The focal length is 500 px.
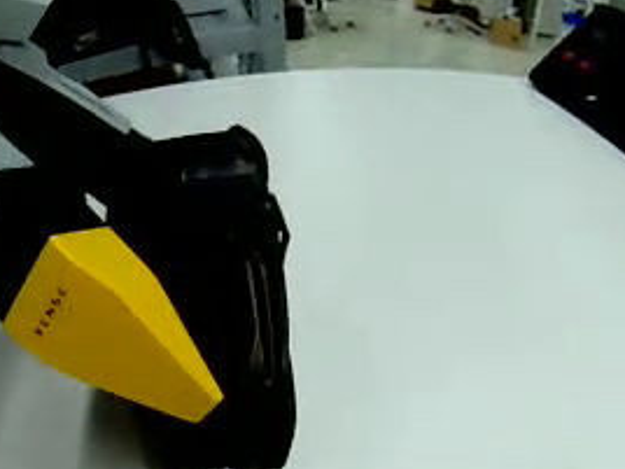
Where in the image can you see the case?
(222,292)

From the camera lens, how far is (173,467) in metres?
0.135

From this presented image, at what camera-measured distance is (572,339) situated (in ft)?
0.600

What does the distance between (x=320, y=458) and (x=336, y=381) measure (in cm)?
3.0

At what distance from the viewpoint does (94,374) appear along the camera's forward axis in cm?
10.9

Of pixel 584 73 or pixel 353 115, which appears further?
pixel 584 73

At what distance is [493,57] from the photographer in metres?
3.173

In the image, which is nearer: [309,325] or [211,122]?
[309,325]

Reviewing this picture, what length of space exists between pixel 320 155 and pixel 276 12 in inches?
29.49

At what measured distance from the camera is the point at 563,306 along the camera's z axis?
0.650 feet

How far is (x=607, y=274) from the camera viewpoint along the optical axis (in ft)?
0.714

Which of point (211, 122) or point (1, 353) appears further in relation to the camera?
point (211, 122)

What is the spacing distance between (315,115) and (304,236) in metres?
0.183

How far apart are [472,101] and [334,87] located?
12.6 cm

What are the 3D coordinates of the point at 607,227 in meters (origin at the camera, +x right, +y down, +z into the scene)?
(0.171, -0.010, 0.250)

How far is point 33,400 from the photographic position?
0.152 meters

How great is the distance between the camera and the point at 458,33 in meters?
3.666

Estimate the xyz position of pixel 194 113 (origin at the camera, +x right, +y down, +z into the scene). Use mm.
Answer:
(-101, -110, 421)
